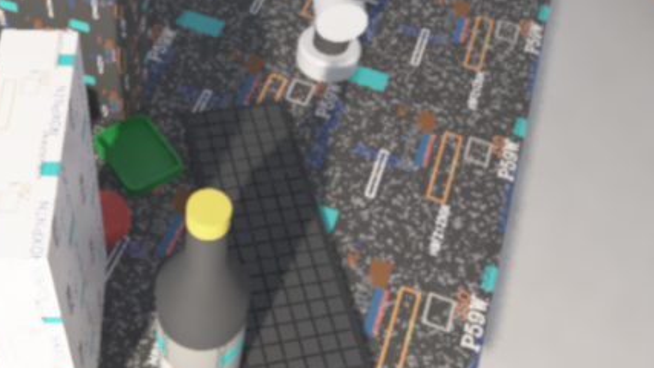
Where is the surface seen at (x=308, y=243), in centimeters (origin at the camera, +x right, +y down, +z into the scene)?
(-2.1, 6.4, 87.0)

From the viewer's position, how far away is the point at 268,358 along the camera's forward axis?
78.6 cm

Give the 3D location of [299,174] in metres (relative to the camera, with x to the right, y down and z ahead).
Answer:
(-0.032, -0.012, 0.920)

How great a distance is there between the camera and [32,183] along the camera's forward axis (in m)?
0.48

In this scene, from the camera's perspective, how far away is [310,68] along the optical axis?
1.02 m

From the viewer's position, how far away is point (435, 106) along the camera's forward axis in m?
1.04

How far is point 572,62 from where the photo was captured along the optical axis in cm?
217.3

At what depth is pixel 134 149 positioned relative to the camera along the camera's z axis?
0.92 metres

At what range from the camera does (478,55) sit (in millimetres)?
1104

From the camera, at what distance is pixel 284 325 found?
80.8 centimetres

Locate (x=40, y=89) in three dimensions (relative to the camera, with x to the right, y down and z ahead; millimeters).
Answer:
(-197, -64, 527)

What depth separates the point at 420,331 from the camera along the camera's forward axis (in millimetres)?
849
